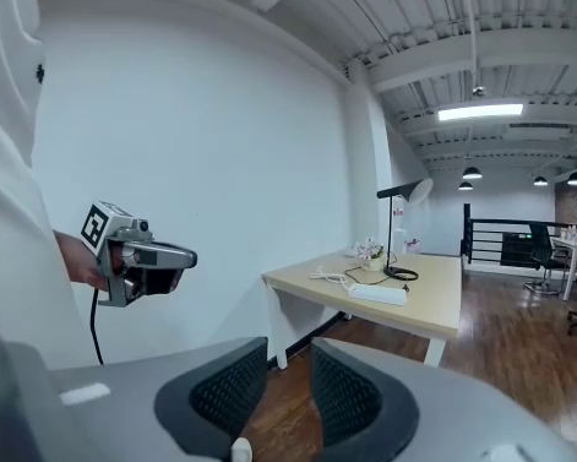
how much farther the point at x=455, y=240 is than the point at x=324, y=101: 3.08m
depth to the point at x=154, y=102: 0.72m
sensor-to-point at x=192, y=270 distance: 0.86m
